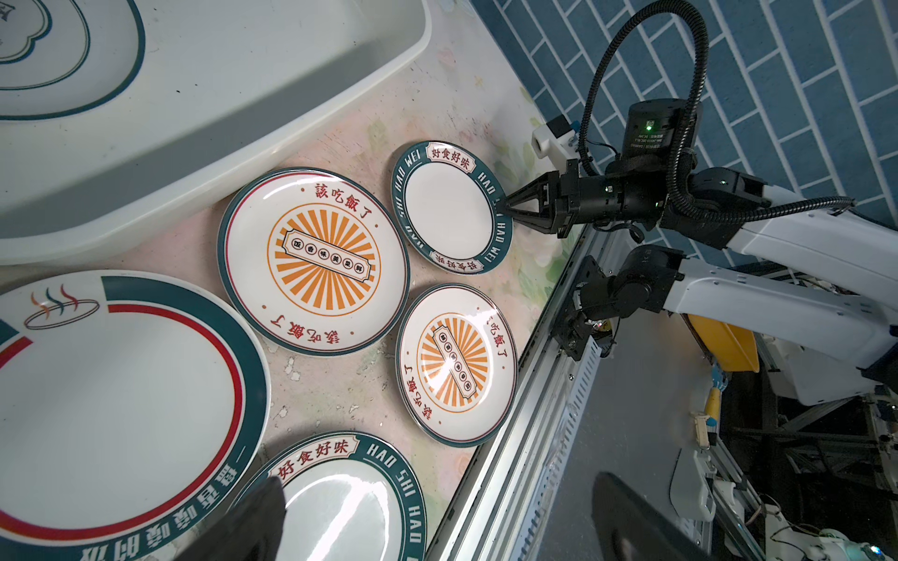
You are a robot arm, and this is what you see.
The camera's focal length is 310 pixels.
| the lettered teal-rimmed plate at pixel (447,190) vertical alignment error from the gripper axis, hand camera | 26 millimeters up. |
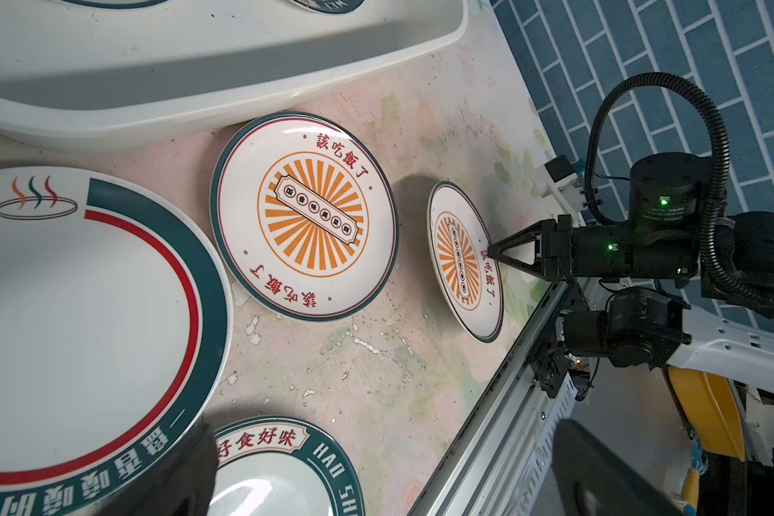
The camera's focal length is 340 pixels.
| the lettered teal-rimmed plate at pixel (285,470) vertical alignment error from the gripper axis, hand camera | 175 millimeters down. |
